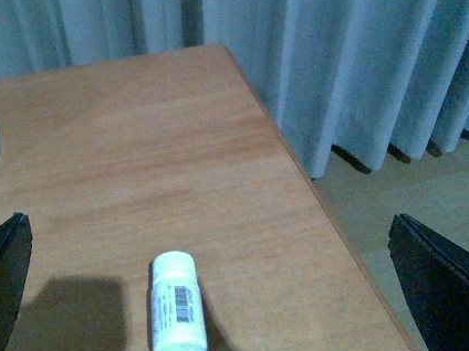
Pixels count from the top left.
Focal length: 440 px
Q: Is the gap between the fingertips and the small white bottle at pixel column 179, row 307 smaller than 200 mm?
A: yes
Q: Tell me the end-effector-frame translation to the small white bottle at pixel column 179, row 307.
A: left 4 mm; down 130 mm; forward 81 mm
